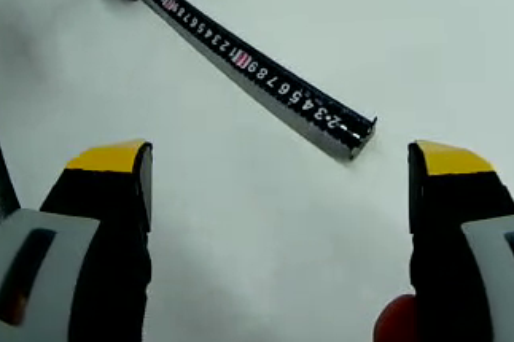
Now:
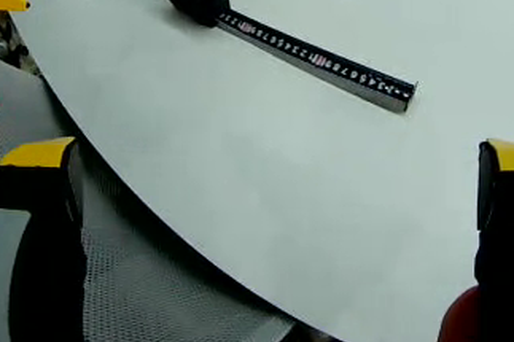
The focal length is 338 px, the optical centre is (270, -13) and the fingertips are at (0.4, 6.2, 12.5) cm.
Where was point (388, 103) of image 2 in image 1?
[326, 143]
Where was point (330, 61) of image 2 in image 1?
[255, 63]
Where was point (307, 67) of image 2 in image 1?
[225, 67]
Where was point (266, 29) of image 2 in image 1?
[189, 8]
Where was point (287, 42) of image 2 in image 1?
[208, 28]
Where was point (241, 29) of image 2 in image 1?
[163, 5]
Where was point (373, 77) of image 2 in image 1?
[310, 97]
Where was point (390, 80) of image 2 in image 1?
[336, 107]
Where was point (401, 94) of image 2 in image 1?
[350, 133]
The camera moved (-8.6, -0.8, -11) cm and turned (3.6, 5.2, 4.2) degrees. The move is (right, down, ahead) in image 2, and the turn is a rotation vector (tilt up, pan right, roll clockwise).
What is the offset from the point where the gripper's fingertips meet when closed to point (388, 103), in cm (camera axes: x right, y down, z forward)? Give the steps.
Same point in image 1: (326, 143)
Lens distortion: too large to triangulate
Depth by eye ≈ 29.0 cm
Right of the camera ≈ 11.0 cm
Down from the camera ≈ 10.9 cm
From the fingertips = (right, down, depth) - fingertips = (11.0, 10.9, 29.0) - (0.4, 6.2, 12.5) = (10.6, 4.7, 16.5) cm
Between the fingers? no
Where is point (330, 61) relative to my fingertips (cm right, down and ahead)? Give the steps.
Same point in image 1: (255, 63)
Lens distortion: small
Corrected for the turn = (255, 63) rotated by (-3.6, -5.2, -4.2) degrees = (230, 88)
Disparity in x = 230 - 330 = -100 px
Pixels from centre = 230 - 270 = -40 px
Depth = (focal length × move right - pixels from centre × move ahead) / disparity = (338 × (-8.6) - (-40) × (-11)) / (-100) = (-2906.8 - 440) / (-100) = -3346.8 / (-100) = 33.5 cm
Right of the camera ≈ 6.0 cm
Down from the camera ≈ 7.6 cm
From the fingertips = (right, down, depth) - fingertips = (6.0, 7.6, 33.5) - (0.4, 6.2, 12.5) = (5.6, 1.4, 21.0) cm
Between the fingers? no
